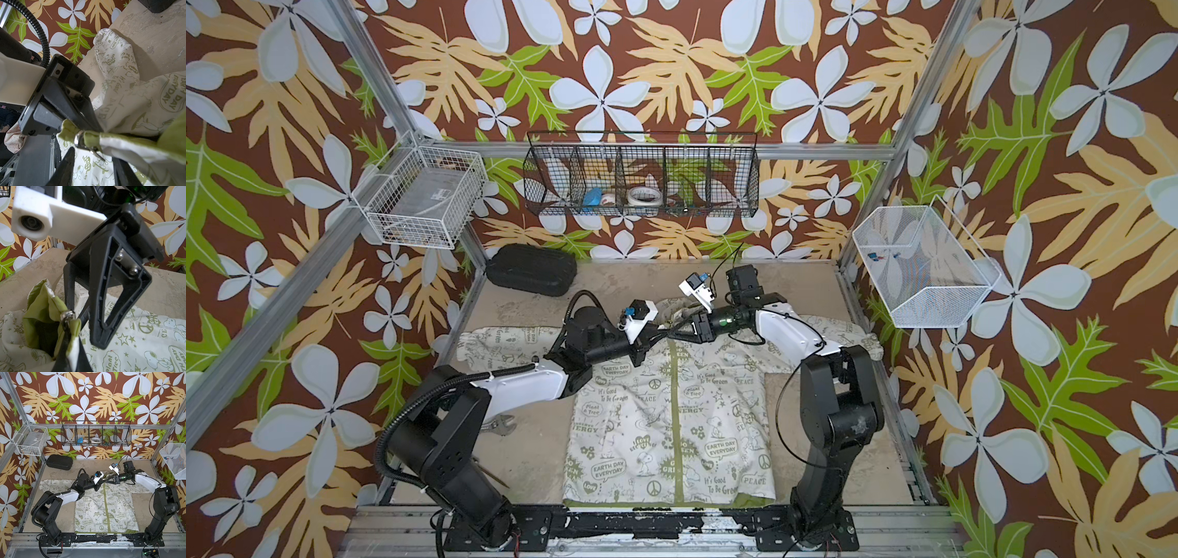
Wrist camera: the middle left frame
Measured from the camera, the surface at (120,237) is 0.091 m away.
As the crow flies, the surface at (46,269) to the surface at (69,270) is 0.395 m.
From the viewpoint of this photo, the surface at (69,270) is 0.125 m away.
